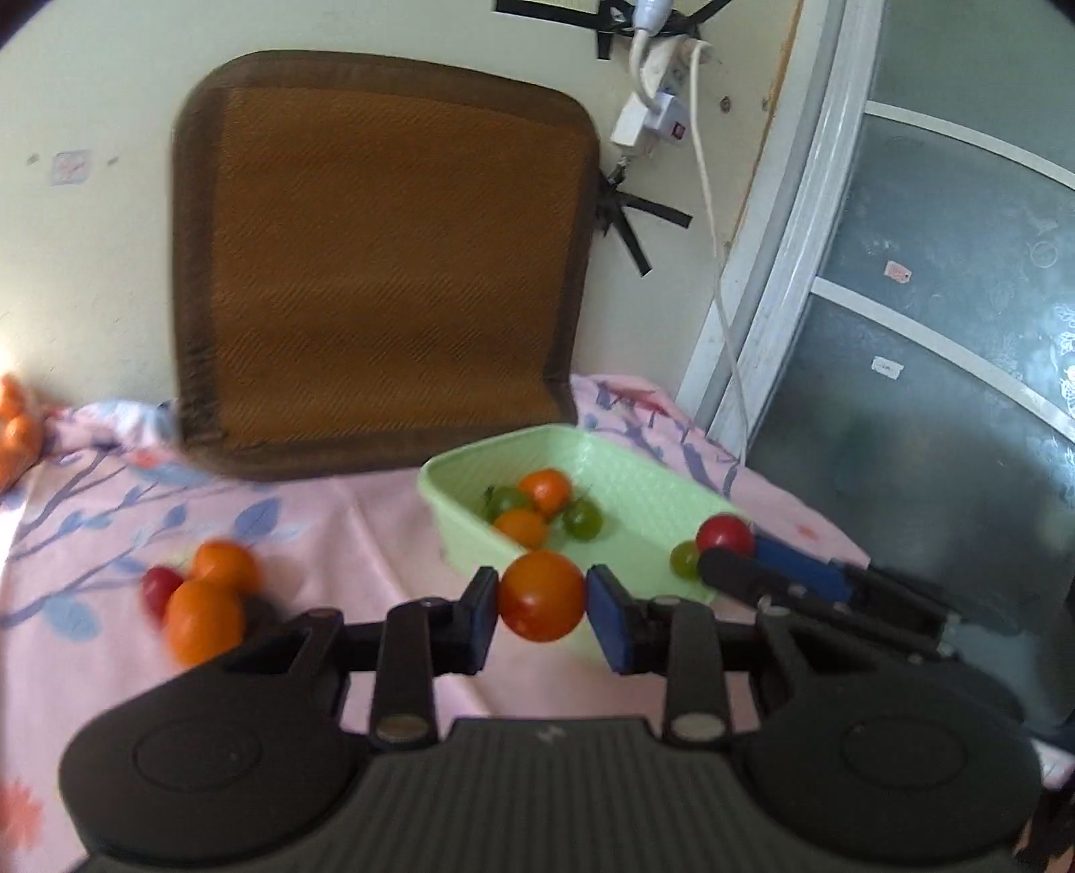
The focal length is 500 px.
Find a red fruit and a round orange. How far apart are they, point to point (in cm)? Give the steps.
Red fruit: pixel (162, 580), depth ≈ 16.9 cm
Round orange: pixel (521, 526), depth ≈ 28.9 cm
Offset in the image plane ≈ 15.7 cm
Depth offset = 28.9 − 16.9 = 12.0 cm
Total distance = √(offset in the image plane² + depth offset²) = √(15.7² + 12.0²) = 19.8 cm
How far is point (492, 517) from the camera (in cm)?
31.6
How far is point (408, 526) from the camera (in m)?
0.301
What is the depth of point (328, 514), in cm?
28.5
